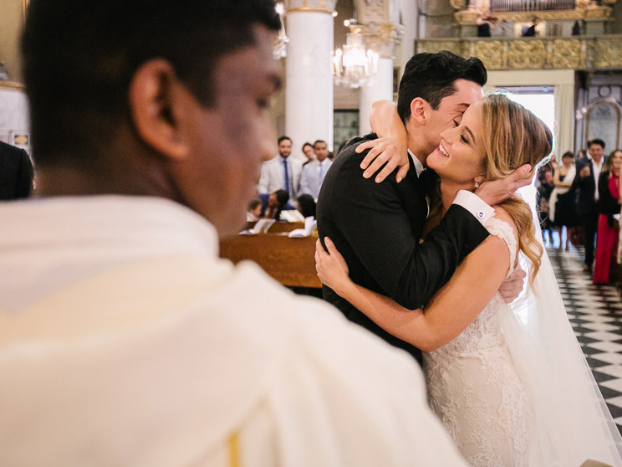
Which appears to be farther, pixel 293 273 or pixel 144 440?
pixel 293 273

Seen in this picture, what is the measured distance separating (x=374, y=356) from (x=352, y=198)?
1352 millimetres

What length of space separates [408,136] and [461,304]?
69 centimetres

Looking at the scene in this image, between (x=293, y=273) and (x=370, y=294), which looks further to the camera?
(x=293, y=273)

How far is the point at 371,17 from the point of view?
13842mm

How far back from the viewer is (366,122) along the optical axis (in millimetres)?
13793

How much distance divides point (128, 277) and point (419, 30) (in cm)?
2062

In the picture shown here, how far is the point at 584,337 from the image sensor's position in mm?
6435

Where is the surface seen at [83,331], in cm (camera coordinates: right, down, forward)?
(-18, 8, 51)

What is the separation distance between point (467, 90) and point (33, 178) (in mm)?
2156

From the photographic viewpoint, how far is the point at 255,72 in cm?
64

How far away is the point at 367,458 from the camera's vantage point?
51 centimetres

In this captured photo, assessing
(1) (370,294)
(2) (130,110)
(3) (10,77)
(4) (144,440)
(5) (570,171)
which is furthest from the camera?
(5) (570,171)

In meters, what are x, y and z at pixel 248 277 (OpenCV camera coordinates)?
(-0.05, 0.04, 0.53)

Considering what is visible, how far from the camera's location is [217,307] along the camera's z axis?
1.64 feet

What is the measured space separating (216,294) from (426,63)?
1.84 m

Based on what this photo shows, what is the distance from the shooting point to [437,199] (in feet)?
7.33

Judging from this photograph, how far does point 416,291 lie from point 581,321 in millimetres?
5938

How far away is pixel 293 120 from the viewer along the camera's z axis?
29.9 feet

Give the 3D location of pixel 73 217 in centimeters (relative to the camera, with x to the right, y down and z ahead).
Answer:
(-20, -1, 55)

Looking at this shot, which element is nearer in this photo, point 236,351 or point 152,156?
point 236,351

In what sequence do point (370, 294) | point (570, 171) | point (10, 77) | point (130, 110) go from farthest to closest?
point (570, 171), point (10, 77), point (370, 294), point (130, 110)

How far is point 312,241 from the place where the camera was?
5.33 m
